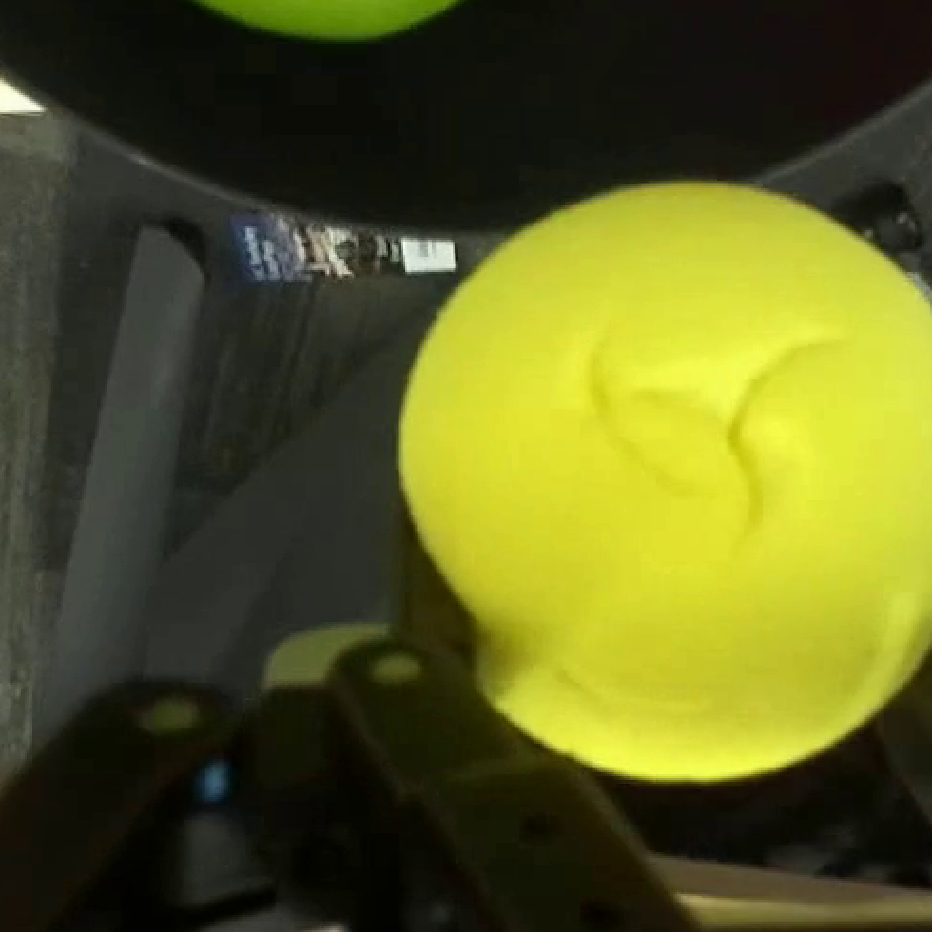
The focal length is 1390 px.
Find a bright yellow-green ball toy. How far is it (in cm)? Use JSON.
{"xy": [691, 425], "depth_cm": 14.2}
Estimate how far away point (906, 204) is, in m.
1.288
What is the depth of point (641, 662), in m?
0.141
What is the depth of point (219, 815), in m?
0.118
